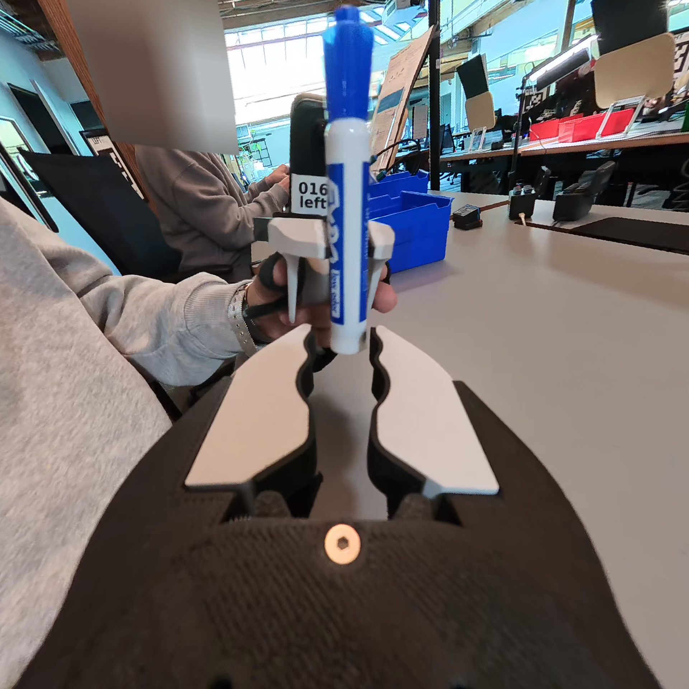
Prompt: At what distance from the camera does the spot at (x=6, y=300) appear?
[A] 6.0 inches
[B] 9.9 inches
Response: B

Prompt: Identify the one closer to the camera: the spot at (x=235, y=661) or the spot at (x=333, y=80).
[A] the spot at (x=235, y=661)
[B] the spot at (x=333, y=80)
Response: A

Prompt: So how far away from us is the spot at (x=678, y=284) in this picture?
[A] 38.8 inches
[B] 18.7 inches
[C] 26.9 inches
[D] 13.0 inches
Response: D

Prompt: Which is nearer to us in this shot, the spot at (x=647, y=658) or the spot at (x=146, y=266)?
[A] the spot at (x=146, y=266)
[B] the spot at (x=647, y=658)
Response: B

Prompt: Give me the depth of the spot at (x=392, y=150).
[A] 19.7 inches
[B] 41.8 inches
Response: B

